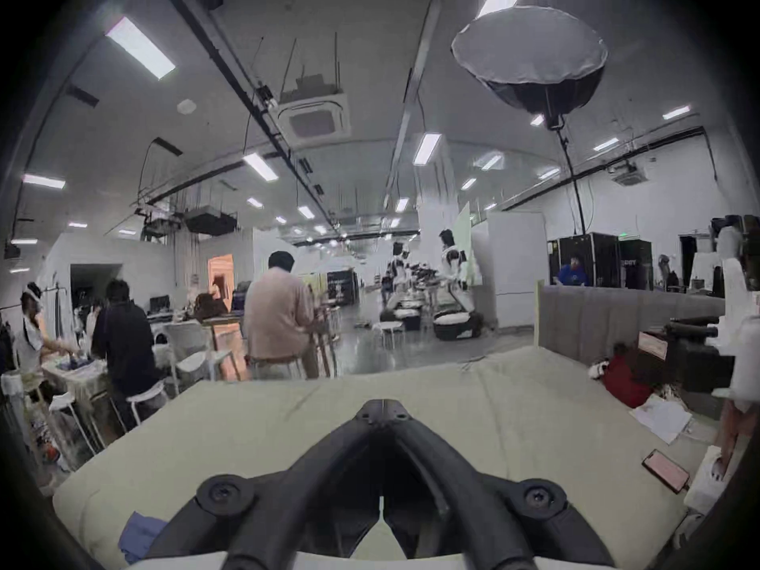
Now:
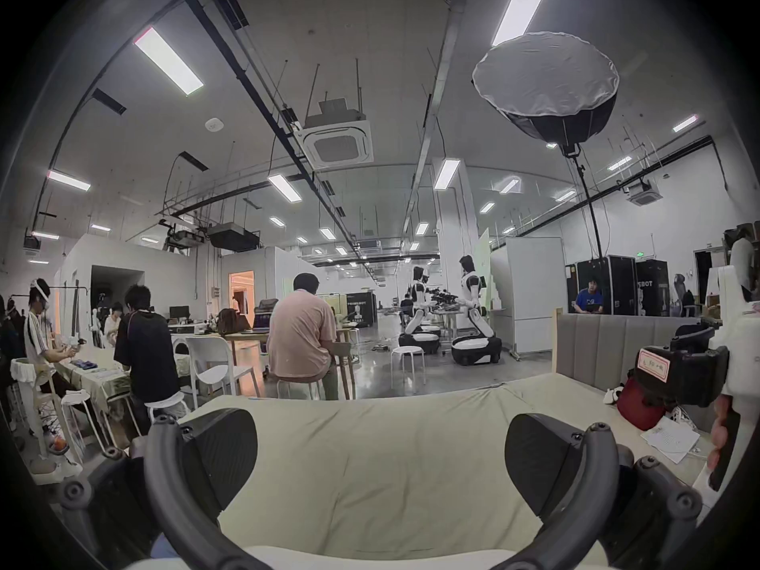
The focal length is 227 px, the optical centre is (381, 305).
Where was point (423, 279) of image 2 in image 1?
[404, 254]
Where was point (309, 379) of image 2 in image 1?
[288, 359]
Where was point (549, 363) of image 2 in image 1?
[531, 337]
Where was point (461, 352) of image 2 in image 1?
[442, 327]
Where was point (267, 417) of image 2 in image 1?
[243, 399]
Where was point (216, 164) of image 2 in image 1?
[190, 148]
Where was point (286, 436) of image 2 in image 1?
[261, 418]
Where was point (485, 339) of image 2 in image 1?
[466, 313]
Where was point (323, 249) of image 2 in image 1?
[302, 228]
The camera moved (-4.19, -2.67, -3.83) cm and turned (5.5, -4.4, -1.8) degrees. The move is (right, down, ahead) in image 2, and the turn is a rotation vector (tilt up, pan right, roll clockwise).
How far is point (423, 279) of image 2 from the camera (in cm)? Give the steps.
In image 1: (404, 254)
Lens distortion: small
Without the rotation = (404, 254) rotated by (-5.5, 4.4, 1.8) degrees = (423, 277)
Parallax in y = 277 - 279 = -2 px, too small to triangulate
Depth: about 416.0 cm
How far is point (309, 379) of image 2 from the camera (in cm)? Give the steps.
In image 1: (288, 359)
Lens distortion: small
Without the rotation = (288, 359) rotated by (-5.5, 4.4, 1.8) degrees = (304, 378)
Parallax in x = 304 - 309 = -5 px, too small to triangulate
Depth: about 146.3 cm
